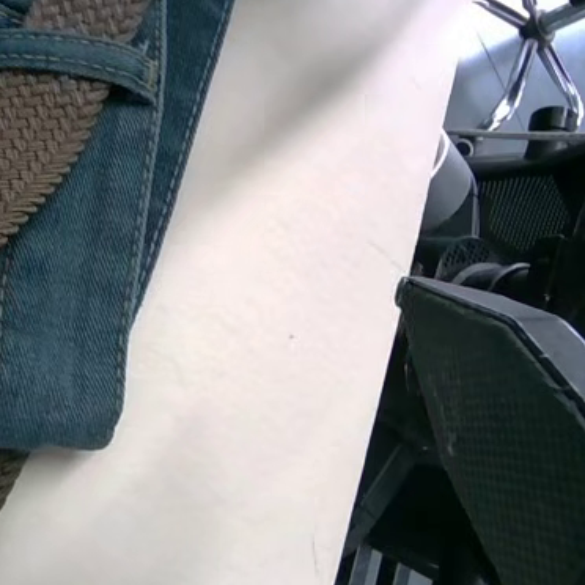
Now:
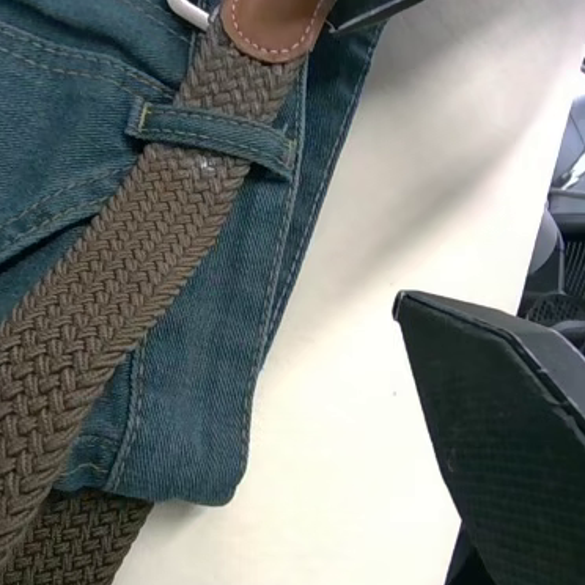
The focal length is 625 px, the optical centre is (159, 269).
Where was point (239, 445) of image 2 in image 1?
[115, 385]
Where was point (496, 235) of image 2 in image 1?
[390, 158]
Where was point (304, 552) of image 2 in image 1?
[203, 496]
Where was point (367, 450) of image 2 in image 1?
[265, 386]
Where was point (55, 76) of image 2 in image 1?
out of view
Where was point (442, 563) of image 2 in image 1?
[351, 494]
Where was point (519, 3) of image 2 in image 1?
out of view
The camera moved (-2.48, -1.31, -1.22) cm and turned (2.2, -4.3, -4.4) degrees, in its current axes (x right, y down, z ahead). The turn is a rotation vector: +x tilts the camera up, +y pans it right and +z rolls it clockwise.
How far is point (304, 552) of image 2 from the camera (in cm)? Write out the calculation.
Match in image 1: (203, 496)
Lens distortion: small
Corrected for the turn = (203, 496) rotated by (-2.2, 4.3, 4.4) degrees = (233, 530)
Parallax in x = 233 - 304 = -71 px
Pixels from centre = 233 - 159 = 74 px
Depth = (focal length * move right - pixels from centre * move ahead) / parallax = (625 * (-2.48) - 74 * (-1.22)) / (-71) = (-1550 - (-90.28)) / (-71) = -1459.72 / (-71) = 20.6 cm
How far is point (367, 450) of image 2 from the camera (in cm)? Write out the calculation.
Match in image 1: (265, 386)
Lens distortion: small
Corrected for the turn = (265, 386) rotated by (-2.2, 4.3, 4.4) degrees = (305, 423)
Parallax in x = 305 - 367 = -62 px
Pixels from centre = 305 - 159 = 146 px
Depth = (focal length * move right - pixels from centre * move ahead) / parallax = (625 * (-2.48) - 146 * (-1.22)) / (-62) = (-1550 - (-178.12)) / (-62) = -1371.88 / (-62) = 22.1 cm
